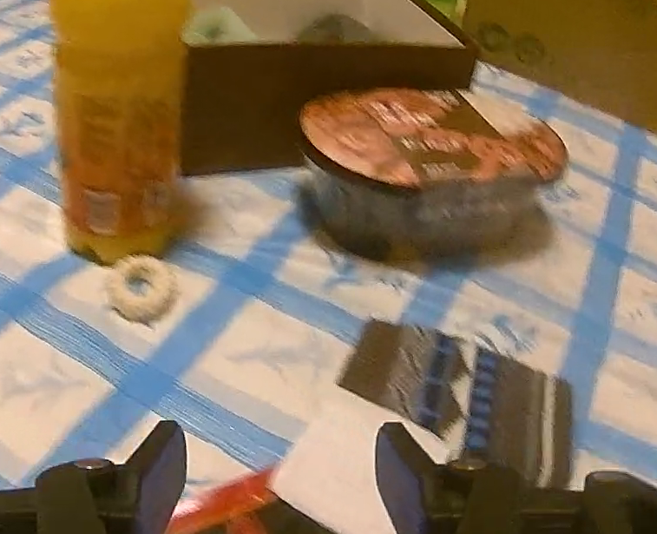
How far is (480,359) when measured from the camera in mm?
396

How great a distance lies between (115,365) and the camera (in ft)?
1.23

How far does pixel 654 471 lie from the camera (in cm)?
36.6

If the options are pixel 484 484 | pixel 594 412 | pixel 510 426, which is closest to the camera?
pixel 484 484

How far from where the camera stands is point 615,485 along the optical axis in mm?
91

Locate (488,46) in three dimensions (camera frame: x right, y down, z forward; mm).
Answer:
(207, -282, 781)

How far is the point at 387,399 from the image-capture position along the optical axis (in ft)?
1.18

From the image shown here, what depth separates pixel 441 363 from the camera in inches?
15.37

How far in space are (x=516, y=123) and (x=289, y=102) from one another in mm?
185

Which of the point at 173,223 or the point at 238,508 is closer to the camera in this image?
the point at 238,508

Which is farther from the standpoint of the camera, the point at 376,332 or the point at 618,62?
the point at 618,62

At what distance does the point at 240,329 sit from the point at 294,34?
0.44m

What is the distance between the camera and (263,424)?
14.26 inches

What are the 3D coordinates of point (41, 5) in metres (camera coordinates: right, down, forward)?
(-0.402, -0.375, 0.803)

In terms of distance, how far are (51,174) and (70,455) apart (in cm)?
27.5

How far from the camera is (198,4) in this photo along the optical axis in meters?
0.66

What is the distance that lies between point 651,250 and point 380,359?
323 millimetres

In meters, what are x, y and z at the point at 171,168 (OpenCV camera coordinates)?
(-0.106, -0.067, 0.426)

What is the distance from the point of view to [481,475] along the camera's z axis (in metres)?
0.10

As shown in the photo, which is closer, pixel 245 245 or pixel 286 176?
pixel 245 245

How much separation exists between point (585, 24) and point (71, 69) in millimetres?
604

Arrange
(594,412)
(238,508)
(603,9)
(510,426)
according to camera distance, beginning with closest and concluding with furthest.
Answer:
(238,508), (510,426), (594,412), (603,9)

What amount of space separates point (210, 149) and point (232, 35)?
161mm
